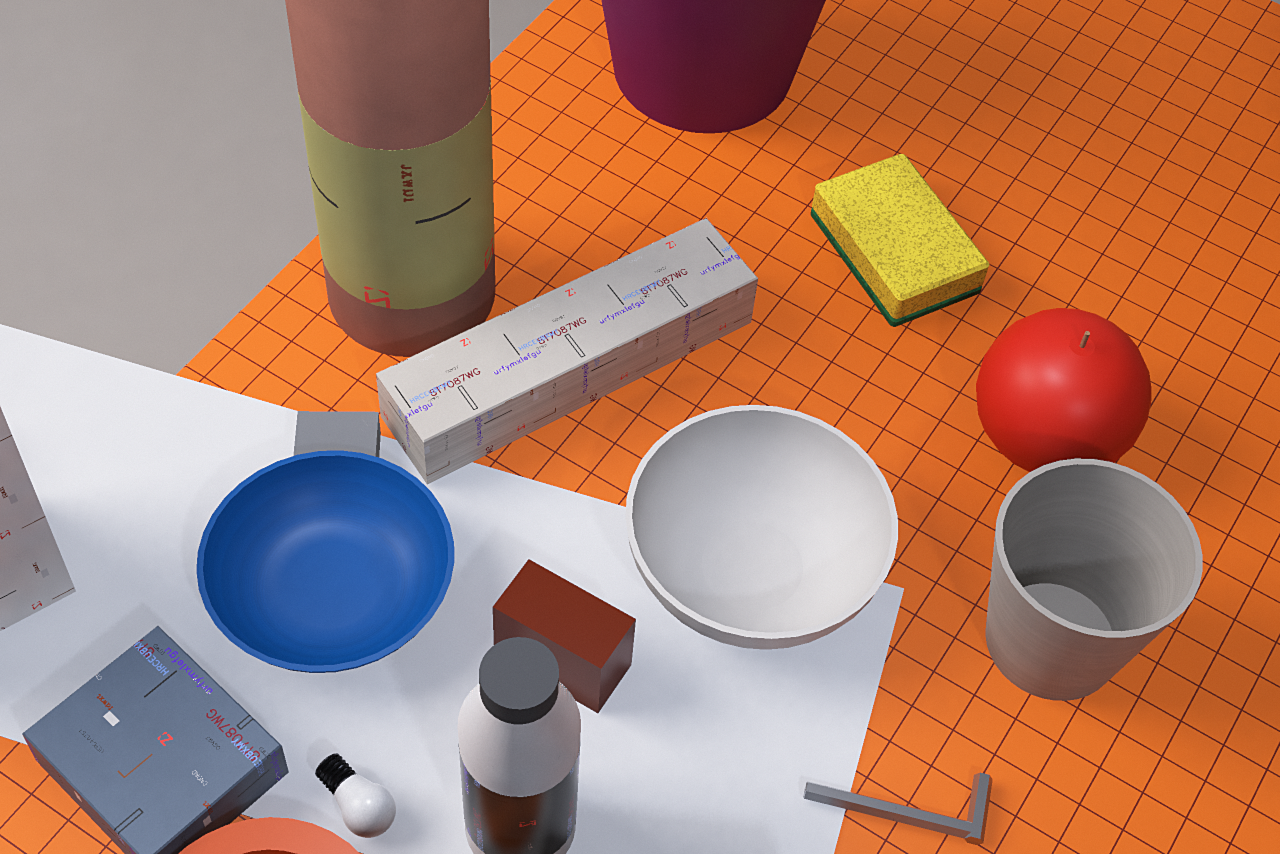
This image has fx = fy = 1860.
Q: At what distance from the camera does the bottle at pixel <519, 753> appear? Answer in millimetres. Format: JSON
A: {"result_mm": 709}
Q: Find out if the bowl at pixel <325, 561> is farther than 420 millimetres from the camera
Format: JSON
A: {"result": true}
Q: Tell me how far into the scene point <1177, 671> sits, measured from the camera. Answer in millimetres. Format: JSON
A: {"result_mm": 875}
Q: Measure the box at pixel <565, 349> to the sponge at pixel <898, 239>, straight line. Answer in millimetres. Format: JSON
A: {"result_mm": 196}
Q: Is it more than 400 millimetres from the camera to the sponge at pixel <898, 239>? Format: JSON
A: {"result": true}
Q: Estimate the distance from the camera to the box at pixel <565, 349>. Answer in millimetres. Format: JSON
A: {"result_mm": 914}
